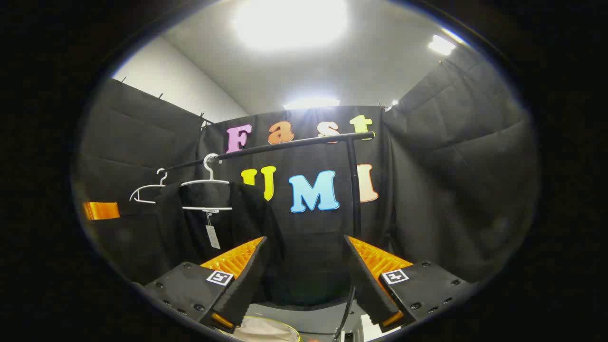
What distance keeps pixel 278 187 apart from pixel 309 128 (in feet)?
1.97

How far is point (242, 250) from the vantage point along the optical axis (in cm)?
11.4

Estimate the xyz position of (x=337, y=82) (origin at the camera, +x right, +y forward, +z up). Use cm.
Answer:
(59.1, 231.7, 196.0)

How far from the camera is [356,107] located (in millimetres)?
1243

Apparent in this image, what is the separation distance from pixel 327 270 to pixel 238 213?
30.27 inches

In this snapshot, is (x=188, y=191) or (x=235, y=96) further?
(x=235, y=96)

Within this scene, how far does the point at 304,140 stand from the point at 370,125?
1.03m

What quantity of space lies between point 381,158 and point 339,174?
0.34 meters

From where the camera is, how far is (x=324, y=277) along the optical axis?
778 millimetres

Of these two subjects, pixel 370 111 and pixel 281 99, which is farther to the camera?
pixel 281 99

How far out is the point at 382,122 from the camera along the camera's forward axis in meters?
1.11

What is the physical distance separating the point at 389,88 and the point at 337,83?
112.4 centimetres

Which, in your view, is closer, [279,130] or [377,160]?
[377,160]

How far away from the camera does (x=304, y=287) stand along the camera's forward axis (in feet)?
2.49

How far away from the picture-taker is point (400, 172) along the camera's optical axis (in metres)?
0.85

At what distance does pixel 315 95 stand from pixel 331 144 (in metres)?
2.23

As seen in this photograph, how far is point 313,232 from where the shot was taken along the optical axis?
0.91 metres

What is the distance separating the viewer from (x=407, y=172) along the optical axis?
0.79 m

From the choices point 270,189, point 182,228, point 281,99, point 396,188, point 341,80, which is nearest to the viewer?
point 182,228

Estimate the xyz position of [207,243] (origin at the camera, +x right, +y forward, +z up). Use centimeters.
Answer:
(-30.7, 35.5, -24.6)

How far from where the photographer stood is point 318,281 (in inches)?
30.24

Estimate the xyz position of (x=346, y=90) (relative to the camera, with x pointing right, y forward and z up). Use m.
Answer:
(0.822, 2.538, 1.900)

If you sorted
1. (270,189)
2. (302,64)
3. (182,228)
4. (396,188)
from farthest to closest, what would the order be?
1. (302,64)
2. (270,189)
3. (396,188)
4. (182,228)
